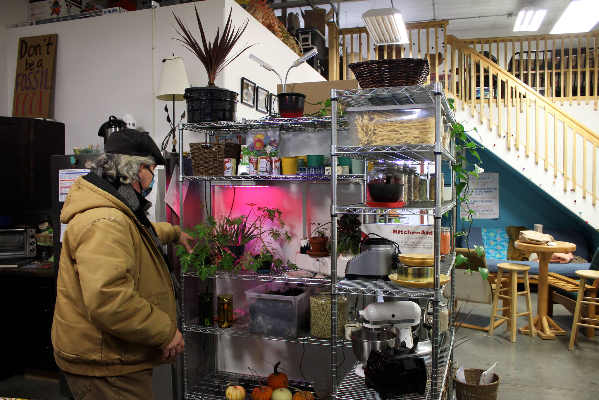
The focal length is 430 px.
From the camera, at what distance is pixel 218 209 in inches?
122

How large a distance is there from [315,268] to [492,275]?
3496 mm

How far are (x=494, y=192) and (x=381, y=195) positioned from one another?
5.69m

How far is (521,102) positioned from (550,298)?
2.85 m

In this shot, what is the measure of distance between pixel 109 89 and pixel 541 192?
5870mm

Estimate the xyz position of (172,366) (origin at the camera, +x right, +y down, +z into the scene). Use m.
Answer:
(-0.79, 1.03, 2.66)

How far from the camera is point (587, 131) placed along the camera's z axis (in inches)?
225

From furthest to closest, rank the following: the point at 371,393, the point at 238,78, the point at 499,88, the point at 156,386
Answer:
the point at 499,88 > the point at 238,78 > the point at 156,386 > the point at 371,393

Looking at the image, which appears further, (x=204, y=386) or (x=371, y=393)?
(x=204, y=386)

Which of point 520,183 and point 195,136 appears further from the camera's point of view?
point 520,183

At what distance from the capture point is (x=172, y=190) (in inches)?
110

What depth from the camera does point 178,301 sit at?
2754mm

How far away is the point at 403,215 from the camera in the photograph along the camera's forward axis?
2129 mm

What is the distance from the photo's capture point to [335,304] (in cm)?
216

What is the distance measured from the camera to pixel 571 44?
6.61 metres

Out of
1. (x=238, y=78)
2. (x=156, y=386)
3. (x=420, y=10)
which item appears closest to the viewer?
(x=156, y=386)

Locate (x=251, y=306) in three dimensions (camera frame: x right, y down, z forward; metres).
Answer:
(-0.29, 0.65, 2.61)

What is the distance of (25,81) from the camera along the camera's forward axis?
3.62m

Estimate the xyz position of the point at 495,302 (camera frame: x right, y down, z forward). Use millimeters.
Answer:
(2088, 1085, 4547)

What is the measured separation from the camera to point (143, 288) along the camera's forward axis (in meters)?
1.78

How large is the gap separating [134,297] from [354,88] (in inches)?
83.9

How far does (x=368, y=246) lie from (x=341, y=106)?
89cm

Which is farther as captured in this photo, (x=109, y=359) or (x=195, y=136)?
(x=195, y=136)
